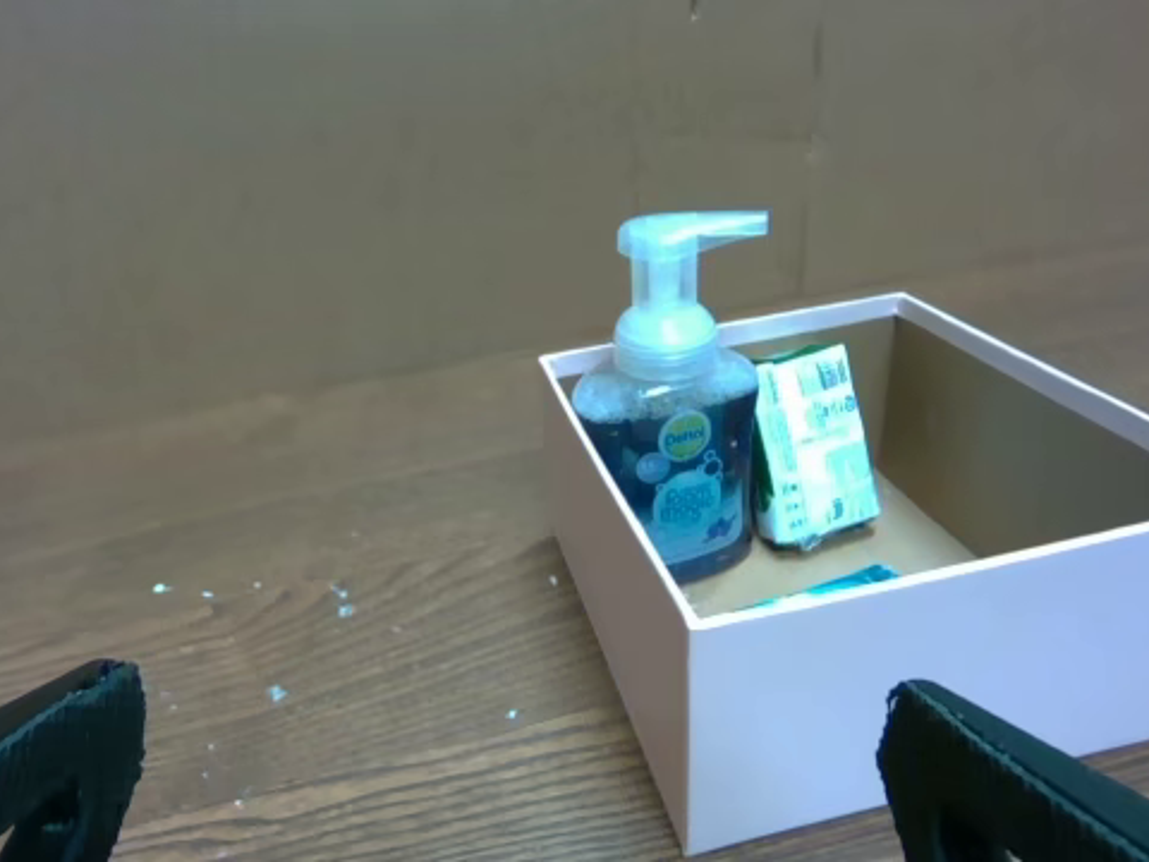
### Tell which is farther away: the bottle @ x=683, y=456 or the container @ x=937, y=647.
the bottle

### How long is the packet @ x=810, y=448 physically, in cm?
about 9.1 cm

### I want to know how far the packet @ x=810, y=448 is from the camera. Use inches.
about 14.2 in

